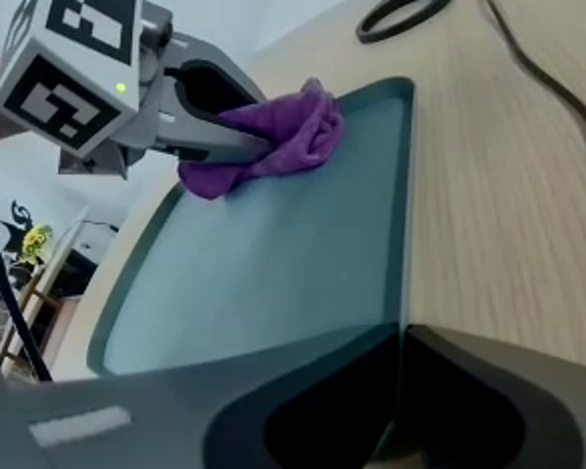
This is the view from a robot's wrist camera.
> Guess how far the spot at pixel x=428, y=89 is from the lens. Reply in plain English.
About 19.8 cm from the camera.
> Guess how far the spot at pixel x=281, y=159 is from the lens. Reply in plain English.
About 23.3 cm from the camera.
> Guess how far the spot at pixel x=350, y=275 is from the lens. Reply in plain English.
About 15.3 cm from the camera.
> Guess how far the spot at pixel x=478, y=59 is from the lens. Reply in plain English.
About 17.7 cm from the camera.
